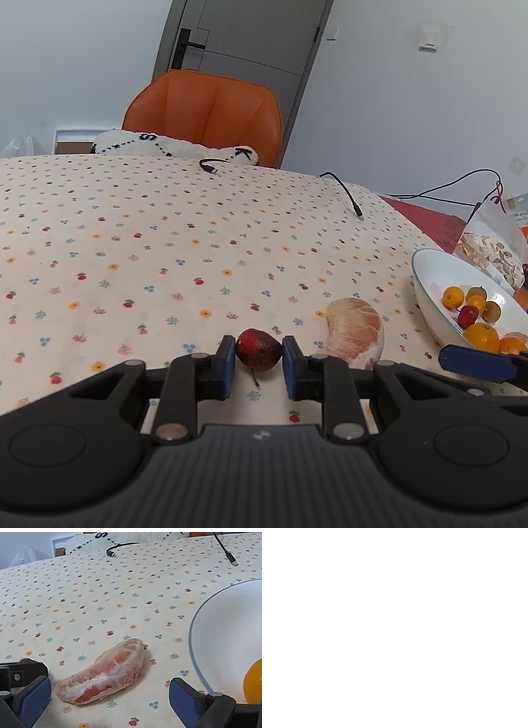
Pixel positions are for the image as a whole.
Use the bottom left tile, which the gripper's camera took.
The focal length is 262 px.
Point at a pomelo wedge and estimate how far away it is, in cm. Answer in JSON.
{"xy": [103, 673], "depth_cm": 20.5}
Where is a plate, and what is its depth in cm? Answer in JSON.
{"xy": [217, 616], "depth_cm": 22.1}
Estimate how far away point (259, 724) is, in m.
0.07
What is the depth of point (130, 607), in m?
0.32
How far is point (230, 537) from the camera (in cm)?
50.2
